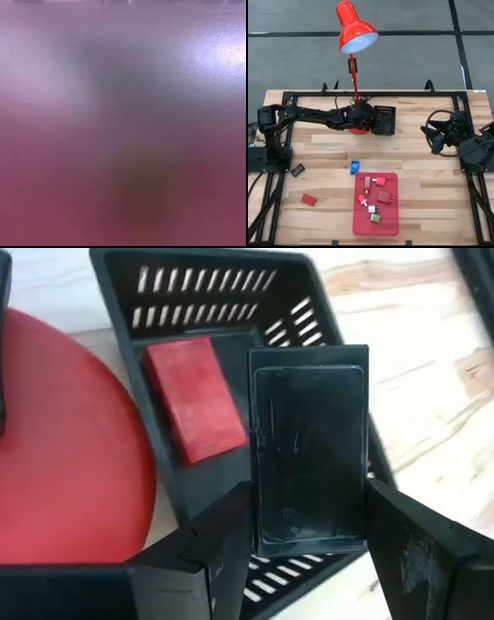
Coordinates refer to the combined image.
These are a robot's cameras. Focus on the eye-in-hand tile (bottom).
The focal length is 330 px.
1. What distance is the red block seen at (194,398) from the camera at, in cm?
16.9 centimetres
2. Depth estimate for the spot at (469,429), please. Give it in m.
0.312 metres
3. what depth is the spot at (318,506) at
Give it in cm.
9.6 centimetres
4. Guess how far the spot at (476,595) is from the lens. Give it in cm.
4.9 centimetres
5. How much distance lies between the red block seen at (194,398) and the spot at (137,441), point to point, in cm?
3.7 centimetres
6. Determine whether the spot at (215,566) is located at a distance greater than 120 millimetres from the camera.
No
